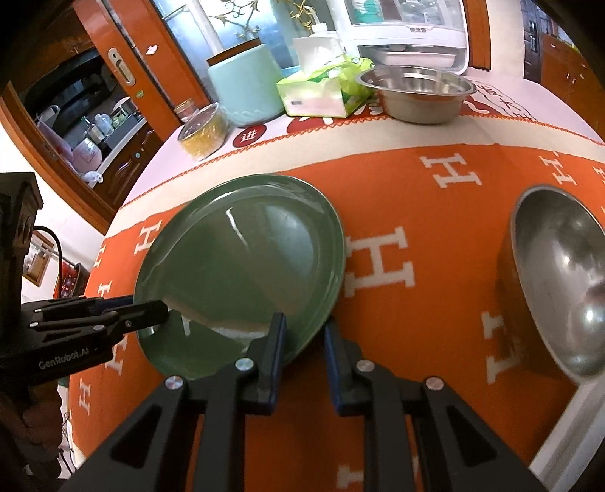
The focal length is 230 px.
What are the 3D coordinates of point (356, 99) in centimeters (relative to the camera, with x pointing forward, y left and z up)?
(24.5, -7.0, 21.2)

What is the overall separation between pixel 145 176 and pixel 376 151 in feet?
1.486

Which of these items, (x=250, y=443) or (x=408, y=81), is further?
(x=408, y=81)

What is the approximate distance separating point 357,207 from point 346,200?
0.041 ft

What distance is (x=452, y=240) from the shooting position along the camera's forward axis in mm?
138

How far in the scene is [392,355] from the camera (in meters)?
0.117

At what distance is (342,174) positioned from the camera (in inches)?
7.83

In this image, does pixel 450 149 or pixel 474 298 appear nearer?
pixel 474 298

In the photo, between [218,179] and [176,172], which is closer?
[218,179]

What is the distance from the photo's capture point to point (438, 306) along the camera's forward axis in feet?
0.398

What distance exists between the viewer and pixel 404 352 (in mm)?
115

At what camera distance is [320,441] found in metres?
0.102

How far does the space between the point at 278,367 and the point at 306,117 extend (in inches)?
12.52

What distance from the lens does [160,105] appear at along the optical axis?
0.463m

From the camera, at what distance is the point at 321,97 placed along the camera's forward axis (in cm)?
24.1

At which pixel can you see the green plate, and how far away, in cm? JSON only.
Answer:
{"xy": [241, 264], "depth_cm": 16.8}

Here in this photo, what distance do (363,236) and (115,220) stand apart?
0.448 m

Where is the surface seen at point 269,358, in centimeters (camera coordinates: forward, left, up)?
(8.3, 1.3, -3.8)
